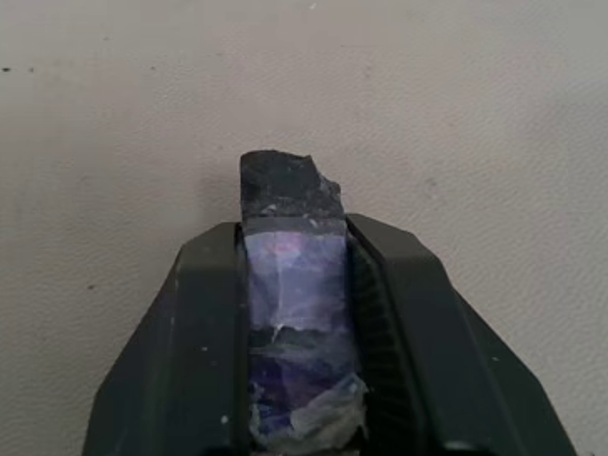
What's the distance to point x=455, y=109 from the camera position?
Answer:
Its depth is about 12.1 cm.
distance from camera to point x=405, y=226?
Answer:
About 11.0 cm from the camera.
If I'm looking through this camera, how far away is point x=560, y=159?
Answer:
I'd say 11.7 cm.
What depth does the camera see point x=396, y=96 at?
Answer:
It's roughly 12.3 cm from the lens.
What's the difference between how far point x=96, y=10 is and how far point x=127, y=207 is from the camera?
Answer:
by 2.3 cm
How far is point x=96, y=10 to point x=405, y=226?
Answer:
I'd say 7.9 cm.
